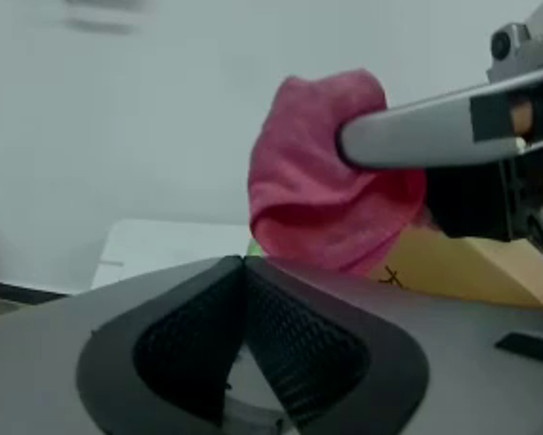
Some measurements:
what is the distance from camera to the spot at pixel (x=67, y=138) minus the distance to the spot at pixel (x=277, y=269)
(Unit: centimetres) Leave out the unit.
Answer: 47.3
Can you tell how far the cloth located at (x=322, y=182) is from the camera (centimetres)? Leave out the unit.
Answer: 14.2
